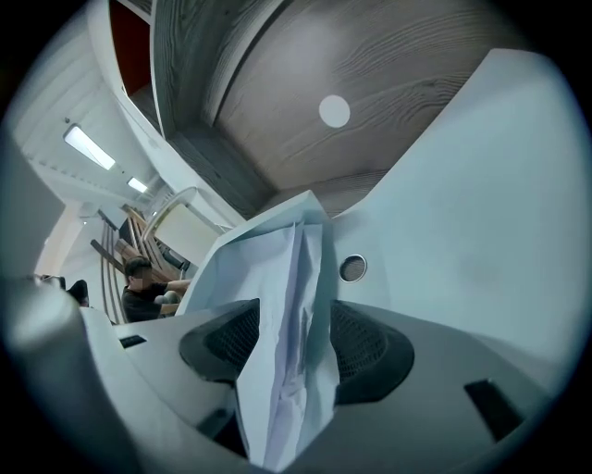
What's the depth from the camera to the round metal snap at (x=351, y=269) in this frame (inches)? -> Somewhere near 4.8 inches.
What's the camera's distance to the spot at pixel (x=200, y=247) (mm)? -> The spot at pixel (x=200, y=247) sits about 870 millimeters away.
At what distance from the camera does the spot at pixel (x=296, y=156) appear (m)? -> The depth is 0.277 meters.
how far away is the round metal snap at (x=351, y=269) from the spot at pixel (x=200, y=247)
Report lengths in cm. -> Straight line: 104.4 centimeters.
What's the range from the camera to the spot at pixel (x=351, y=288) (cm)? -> The depth is 11.2 centimeters.
